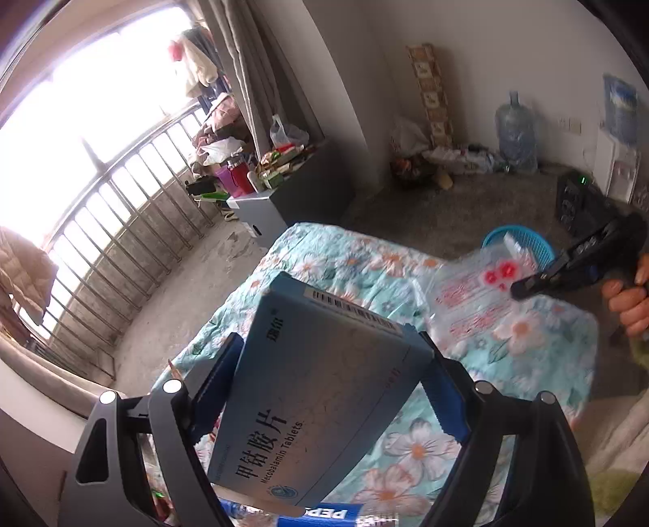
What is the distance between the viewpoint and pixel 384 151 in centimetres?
137.3

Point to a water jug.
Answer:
(517,134)

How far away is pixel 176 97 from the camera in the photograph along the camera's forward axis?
1.609m

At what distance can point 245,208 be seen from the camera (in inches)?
44.91

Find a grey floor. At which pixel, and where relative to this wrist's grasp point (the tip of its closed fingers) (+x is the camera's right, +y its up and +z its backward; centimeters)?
(446, 211), offset (60.1, 33.8, -97.1)

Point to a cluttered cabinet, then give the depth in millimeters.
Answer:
(284, 183), 1015 millimeters

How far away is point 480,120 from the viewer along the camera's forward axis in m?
1.168

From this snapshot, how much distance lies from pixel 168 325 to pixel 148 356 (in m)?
0.269

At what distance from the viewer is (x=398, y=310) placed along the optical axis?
1.072 feet

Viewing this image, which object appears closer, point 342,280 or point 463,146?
point 342,280

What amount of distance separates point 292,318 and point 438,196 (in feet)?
4.412

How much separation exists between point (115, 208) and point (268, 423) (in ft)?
7.273

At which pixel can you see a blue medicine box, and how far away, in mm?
(321, 385), 83 mm

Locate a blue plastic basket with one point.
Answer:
(527, 243)

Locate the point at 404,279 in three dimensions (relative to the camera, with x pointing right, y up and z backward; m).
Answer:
(0.117, -0.010, -0.354)

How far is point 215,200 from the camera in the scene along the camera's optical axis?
1436 millimetres

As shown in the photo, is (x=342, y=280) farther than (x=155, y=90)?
No

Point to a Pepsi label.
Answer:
[325,514]

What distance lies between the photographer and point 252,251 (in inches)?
60.83

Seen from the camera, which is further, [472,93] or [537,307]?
[472,93]

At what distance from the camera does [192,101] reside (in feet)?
5.444

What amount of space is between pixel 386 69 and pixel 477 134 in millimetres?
742

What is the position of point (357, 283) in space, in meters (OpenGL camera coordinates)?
(0.050, -0.017, -0.382)
